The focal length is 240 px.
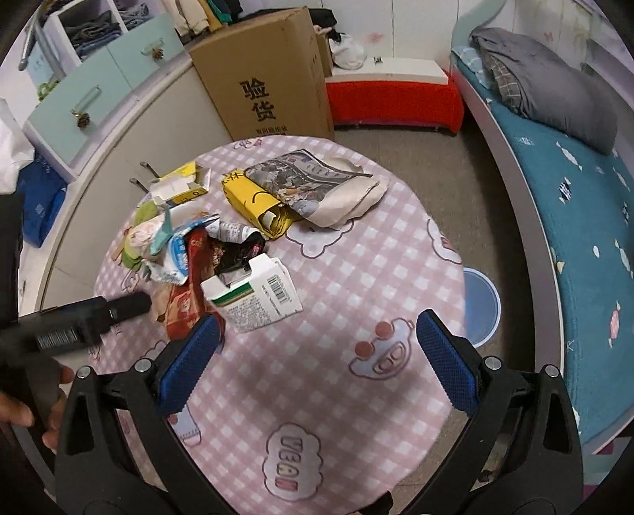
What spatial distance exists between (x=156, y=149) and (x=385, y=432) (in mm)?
946

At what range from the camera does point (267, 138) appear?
390 mm

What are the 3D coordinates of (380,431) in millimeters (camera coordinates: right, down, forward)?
(58, 177, 174)

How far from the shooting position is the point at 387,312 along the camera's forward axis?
0.230m

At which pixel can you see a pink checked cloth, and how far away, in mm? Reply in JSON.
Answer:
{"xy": [356, 277], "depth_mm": 253}

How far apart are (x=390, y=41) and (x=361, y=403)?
168.9cm

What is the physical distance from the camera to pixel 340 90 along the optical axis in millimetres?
1123

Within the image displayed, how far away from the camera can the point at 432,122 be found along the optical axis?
119.9cm

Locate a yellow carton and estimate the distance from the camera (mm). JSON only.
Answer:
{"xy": [253, 202], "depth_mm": 262}

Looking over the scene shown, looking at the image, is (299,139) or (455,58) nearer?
(299,139)

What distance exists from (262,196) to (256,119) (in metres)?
0.897

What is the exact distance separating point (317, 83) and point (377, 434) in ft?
3.968

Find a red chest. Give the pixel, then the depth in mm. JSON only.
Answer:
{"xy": [392, 103], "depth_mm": 1149}

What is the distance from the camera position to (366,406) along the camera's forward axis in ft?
0.622

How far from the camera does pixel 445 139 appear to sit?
127.7 centimetres

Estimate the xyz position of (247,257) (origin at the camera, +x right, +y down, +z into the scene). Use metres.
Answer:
(-0.078, 0.015, 0.262)

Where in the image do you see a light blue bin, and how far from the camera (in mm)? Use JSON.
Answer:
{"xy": [481, 305], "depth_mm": 649}

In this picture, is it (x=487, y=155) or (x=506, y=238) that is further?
(x=487, y=155)

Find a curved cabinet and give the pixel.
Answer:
[118, 118]

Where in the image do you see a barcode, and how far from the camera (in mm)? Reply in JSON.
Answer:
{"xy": [275, 289], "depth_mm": 230}

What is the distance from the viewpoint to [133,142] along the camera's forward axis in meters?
0.562

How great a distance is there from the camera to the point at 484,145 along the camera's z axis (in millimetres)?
1214
